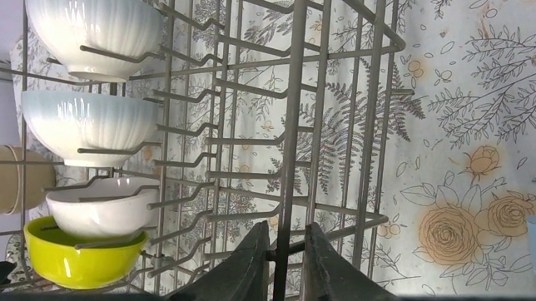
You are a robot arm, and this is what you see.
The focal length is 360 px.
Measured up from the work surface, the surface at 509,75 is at zero centimetres.
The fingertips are fifteen centimetres off the work surface.
